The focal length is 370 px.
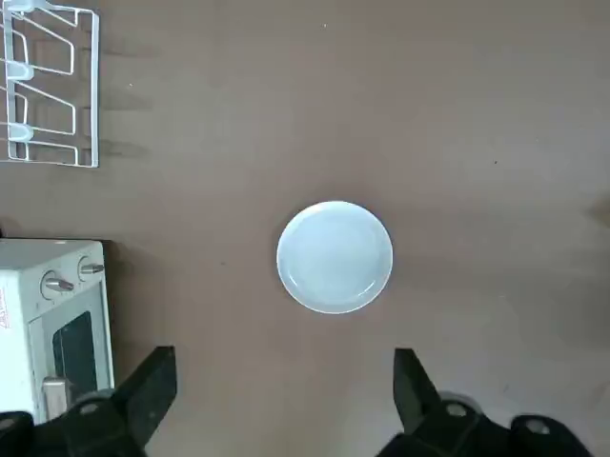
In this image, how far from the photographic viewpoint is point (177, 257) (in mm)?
610

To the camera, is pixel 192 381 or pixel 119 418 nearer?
pixel 119 418

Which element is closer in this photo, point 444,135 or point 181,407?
point 444,135

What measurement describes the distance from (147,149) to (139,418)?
0.543 metres

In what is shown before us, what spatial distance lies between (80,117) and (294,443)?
0.661 m

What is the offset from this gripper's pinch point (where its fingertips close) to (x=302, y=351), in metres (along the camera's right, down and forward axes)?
(0.001, 0.154, 0.483)

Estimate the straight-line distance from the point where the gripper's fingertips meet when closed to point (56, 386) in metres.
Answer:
0.442

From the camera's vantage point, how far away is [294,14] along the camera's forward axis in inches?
21.43

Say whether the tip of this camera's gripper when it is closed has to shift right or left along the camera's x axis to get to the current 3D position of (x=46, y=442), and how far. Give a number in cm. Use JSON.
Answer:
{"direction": "left", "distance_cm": 5.8}

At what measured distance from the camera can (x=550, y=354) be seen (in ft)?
2.090

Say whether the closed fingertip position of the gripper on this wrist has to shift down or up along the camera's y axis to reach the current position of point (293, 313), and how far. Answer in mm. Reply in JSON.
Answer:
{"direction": "down", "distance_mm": 85}

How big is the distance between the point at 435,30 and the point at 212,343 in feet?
2.012

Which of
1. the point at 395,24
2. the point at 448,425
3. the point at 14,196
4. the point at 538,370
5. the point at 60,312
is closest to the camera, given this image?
the point at 448,425

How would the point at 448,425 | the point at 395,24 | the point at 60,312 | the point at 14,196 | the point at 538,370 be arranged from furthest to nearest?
the point at 538,370 > the point at 14,196 > the point at 395,24 > the point at 60,312 > the point at 448,425

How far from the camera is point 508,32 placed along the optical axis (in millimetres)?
546

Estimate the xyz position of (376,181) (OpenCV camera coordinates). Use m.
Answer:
(0.111, -0.083, 0.587)

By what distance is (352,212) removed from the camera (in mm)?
578

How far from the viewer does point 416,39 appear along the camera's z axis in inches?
21.63

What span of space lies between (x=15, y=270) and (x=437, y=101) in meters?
0.602

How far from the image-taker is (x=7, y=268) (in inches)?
16.59

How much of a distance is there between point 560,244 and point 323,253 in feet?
1.283

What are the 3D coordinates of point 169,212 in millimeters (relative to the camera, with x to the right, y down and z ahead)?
(-222, -34, 597)

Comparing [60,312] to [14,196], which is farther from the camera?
[14,196]

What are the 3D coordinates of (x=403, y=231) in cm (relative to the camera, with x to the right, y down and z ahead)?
(15.8, -0.3, 60.1)

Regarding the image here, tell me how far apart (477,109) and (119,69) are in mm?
551

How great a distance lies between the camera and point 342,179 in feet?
1.924

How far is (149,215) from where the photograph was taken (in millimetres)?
598
